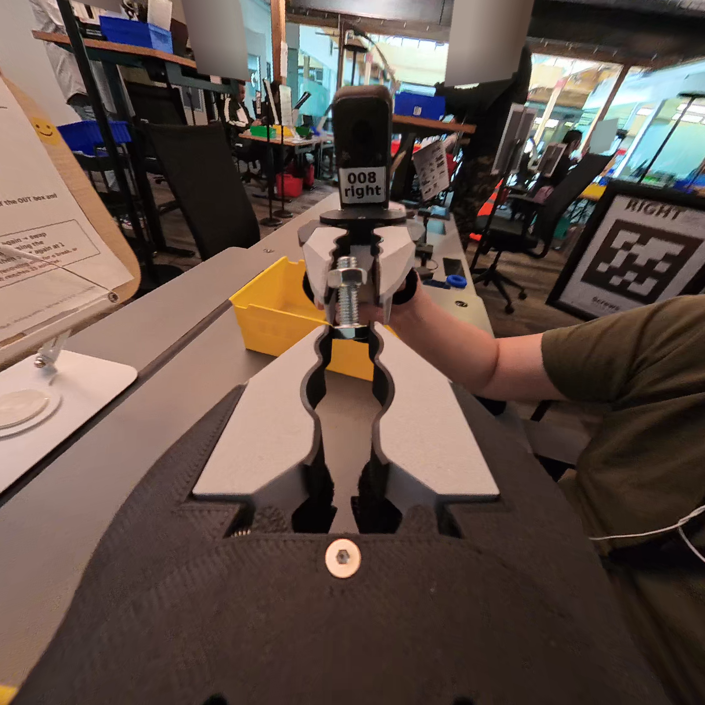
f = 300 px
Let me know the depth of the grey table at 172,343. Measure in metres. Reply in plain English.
About 0.516 meters from the camera.
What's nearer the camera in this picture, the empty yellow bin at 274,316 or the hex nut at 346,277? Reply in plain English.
Closer: the hex nut
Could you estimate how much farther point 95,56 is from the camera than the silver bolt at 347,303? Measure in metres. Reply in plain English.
Point 95,56 is farther by 1.567 meters.
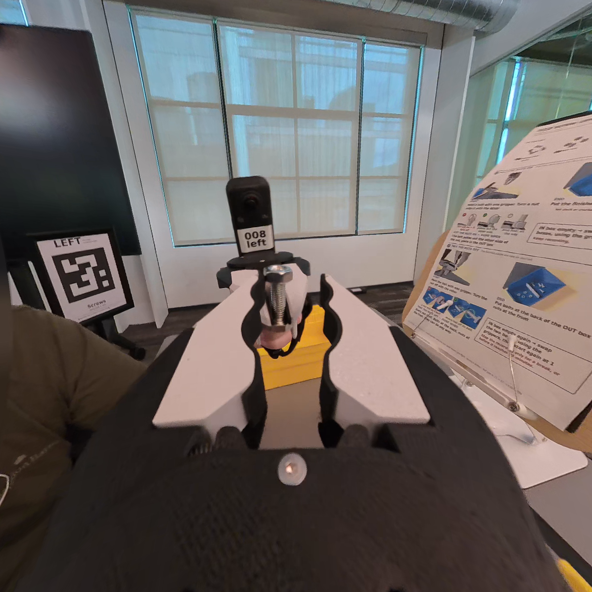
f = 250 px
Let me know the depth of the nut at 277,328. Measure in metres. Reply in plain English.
About 0.163 meters from the camera.
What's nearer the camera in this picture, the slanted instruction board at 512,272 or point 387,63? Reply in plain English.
Closer: the slanted instruction board at 512,272
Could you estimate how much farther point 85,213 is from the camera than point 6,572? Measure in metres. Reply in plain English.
Point 85,213 is farther by 0.972 meters.
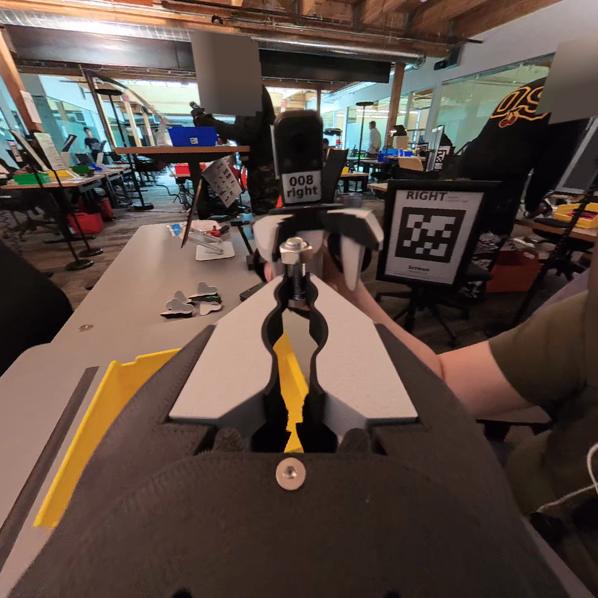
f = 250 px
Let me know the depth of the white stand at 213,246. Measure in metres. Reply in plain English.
About 1.121 meters from the camera.
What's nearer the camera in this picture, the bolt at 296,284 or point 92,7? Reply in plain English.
Closer: the bolt at 296,284
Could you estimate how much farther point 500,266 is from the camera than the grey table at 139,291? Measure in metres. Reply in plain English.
Point 500,266 is farther by 1.164 meters.
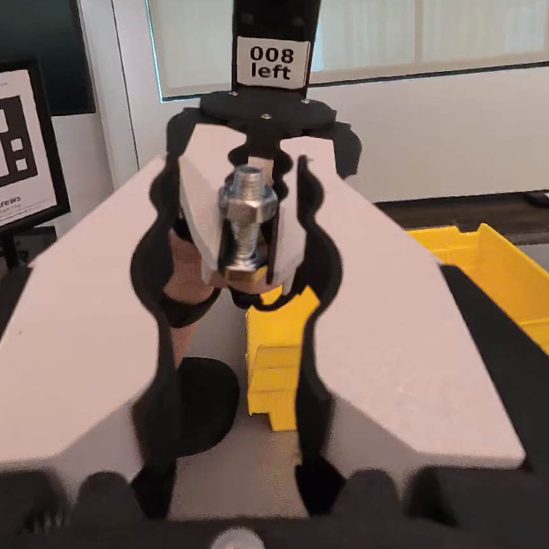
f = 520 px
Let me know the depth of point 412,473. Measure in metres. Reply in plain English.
About 0.069 meters from the camera.
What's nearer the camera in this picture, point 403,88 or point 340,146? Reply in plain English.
Closer: point 340,146
